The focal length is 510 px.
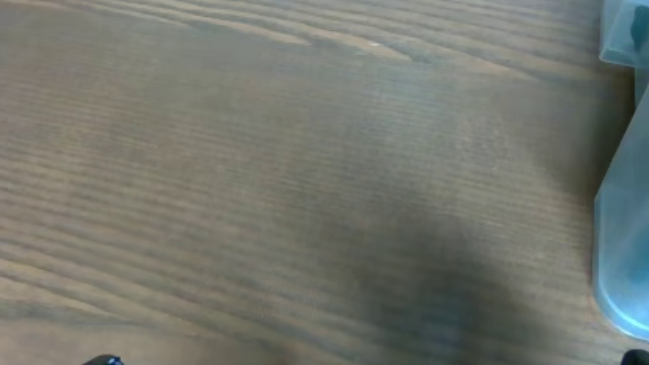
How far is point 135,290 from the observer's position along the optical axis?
21.9 centimetres

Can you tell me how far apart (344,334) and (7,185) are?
0.18 m

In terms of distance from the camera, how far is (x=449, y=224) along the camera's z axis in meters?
0.23

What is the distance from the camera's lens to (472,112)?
271mm

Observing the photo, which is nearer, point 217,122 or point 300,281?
point 300,281

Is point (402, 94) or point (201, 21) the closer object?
point (402, 94)

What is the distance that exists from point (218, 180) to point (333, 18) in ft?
0.45

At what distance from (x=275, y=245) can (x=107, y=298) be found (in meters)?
0.07

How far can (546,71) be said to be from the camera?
0.946 feet

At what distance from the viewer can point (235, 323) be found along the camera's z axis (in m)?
0.21

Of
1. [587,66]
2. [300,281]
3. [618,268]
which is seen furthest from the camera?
[587,66]

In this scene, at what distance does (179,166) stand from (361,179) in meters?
0.09

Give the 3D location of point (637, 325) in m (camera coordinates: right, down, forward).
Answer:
(0.123, 0.056, 0.188)

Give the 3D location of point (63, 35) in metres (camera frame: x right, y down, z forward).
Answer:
(-0.158, -0.089, 0.323)

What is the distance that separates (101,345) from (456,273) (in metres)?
0.15

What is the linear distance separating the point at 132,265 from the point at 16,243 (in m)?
0.06

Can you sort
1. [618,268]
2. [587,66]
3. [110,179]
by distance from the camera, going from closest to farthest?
[618,268], [110,179], [587,66]

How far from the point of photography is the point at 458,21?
0.32 m

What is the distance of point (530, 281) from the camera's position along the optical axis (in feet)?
0.69

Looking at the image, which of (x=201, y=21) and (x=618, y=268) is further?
(x=201, y=21)

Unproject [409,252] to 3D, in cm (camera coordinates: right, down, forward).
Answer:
(3.8, 3.1, 22.3)

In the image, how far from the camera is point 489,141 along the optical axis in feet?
0.85

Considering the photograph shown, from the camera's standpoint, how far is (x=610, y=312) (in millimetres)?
196
